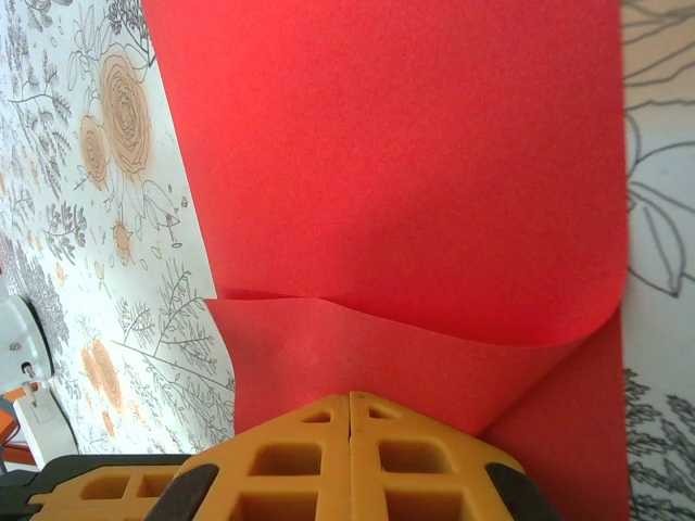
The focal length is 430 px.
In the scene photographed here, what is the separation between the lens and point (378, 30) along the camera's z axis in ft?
0.22

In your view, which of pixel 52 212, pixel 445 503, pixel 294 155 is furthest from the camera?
pixel 52 212

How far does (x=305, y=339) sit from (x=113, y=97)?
114 mm

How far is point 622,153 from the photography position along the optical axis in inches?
1.92

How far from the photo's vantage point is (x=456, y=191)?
64 millimetres

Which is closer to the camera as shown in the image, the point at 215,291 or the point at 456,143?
the point at 456,143

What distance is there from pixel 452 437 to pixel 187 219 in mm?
98

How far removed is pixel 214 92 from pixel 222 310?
0.06 metres

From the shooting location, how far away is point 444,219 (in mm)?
66

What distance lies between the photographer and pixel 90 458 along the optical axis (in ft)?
0.39

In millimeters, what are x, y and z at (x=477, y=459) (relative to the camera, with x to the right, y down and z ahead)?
(20, 31, 65)

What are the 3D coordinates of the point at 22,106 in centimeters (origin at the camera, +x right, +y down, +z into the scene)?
(-18.5, -8.6, 24.0)

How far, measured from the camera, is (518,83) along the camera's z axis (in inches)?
2.13

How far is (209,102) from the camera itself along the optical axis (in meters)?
0.10

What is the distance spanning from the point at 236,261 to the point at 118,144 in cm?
7.9

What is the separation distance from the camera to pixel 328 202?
0.272ft

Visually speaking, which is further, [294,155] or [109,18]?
[109,18]

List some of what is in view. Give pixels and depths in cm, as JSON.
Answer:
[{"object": "sheet", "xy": [413, 163], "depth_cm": 6.8}]
